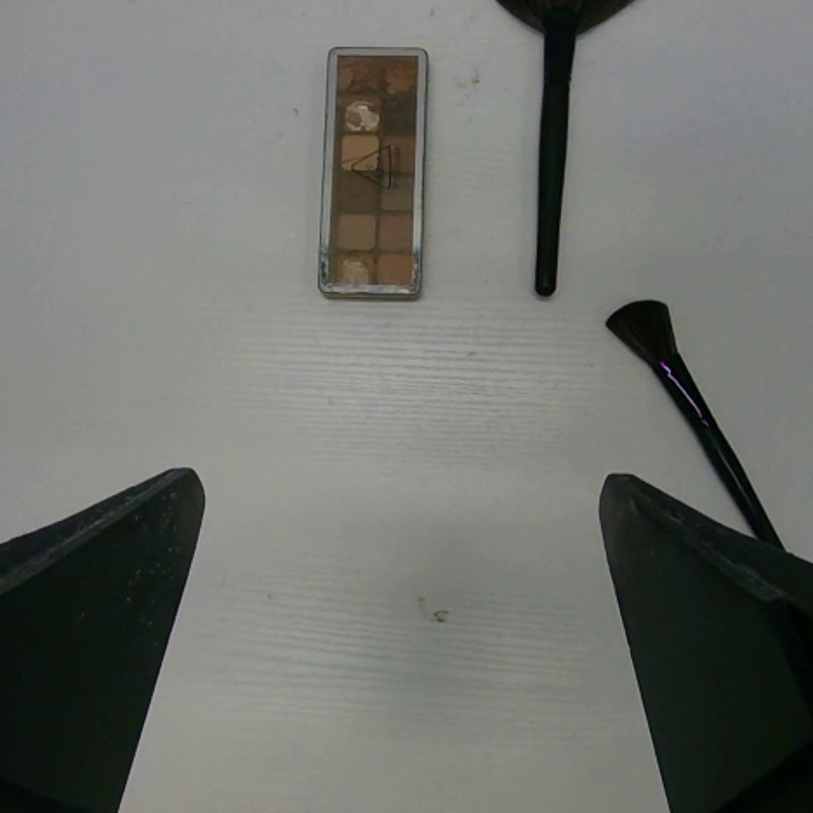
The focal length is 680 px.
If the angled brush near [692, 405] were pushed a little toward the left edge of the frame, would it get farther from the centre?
no

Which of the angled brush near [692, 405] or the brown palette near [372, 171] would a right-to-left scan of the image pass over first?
the angled brush

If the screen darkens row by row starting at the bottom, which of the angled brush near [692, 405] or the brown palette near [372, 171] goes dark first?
the angled brush

